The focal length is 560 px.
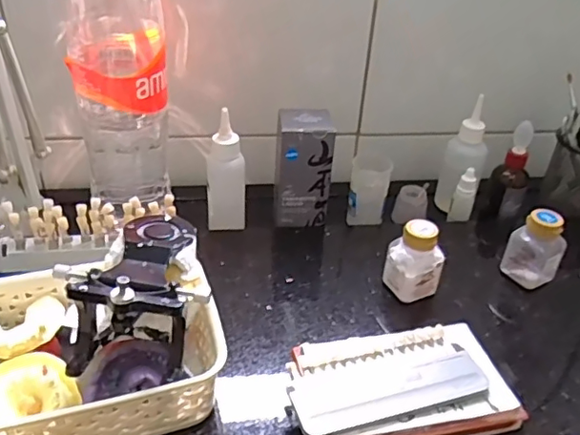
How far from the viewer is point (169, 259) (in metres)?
0.395

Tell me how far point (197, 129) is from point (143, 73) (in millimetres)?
170

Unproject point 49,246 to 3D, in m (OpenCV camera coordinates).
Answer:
(-0.211, 0.025, 0.486)

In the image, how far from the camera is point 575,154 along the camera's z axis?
2.127 ft

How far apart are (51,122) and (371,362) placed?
22.04 inches

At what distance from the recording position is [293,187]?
1.920 feet

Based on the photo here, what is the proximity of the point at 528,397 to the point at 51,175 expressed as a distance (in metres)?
0.583

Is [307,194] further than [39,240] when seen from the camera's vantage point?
Yes

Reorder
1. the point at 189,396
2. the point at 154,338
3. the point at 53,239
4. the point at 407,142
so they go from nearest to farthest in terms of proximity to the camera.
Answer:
1. the point at 189,396
2. the point at 154,338
3. the point at 53,239
4. the point at 407,142

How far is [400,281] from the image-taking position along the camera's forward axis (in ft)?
1.689

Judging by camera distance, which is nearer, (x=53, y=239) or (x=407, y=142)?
(x=53, y=239)

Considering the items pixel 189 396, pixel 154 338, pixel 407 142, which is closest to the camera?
pixel 189 396

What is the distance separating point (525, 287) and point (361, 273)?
0.529 feet

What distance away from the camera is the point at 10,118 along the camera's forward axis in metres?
0.494

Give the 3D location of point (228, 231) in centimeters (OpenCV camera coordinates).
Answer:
(-6.9, 1.6, 62.5)

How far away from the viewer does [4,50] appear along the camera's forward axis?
1.536 feet

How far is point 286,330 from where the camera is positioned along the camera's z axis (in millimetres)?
488

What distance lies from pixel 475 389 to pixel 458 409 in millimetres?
23

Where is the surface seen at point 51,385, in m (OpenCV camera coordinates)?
(-0.166, 0.118, 0.388)

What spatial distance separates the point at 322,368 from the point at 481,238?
355mm

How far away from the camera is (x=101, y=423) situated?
0.369 m

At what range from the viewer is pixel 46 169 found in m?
0.690
